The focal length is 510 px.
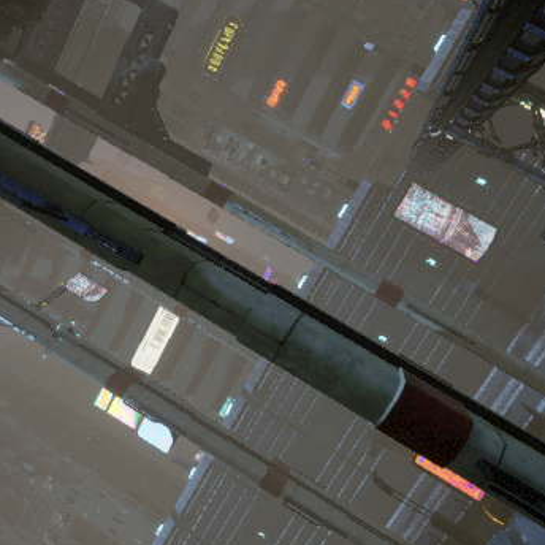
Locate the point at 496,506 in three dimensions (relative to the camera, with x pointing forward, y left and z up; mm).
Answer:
(21897, -9970, -10422)

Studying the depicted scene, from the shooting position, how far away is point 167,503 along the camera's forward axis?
61.0 metres

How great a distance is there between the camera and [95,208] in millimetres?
7803

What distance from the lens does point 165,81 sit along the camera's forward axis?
49788 millimetres

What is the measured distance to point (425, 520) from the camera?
30.1 metres

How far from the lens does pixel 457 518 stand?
26442mm

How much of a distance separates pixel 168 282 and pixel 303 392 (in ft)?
99.4

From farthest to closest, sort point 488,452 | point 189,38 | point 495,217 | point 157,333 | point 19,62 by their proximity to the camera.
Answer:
point 157,333, point 189,38, point 495,217, point 19,62, point 488,452

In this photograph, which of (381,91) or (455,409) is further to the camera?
(381,91)

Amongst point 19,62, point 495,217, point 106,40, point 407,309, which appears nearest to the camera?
point 407,309

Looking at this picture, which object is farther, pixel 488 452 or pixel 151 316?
pixel 151 316

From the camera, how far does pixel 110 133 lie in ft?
78.5

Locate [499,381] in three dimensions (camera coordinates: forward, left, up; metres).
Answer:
(31.63, -14.41, -6.94)

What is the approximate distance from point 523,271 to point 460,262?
13.4ft

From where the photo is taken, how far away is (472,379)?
112ft

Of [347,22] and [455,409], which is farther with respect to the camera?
[347,22]

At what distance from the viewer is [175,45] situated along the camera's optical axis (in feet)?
153

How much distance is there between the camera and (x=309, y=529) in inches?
1450

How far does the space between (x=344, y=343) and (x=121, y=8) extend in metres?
49.0

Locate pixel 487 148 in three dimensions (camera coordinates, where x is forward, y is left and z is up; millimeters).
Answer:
(20403, -8571, 4897)

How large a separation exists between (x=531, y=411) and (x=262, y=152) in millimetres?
32010

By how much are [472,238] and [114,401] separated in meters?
24.3

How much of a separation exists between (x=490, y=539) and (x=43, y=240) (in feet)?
159
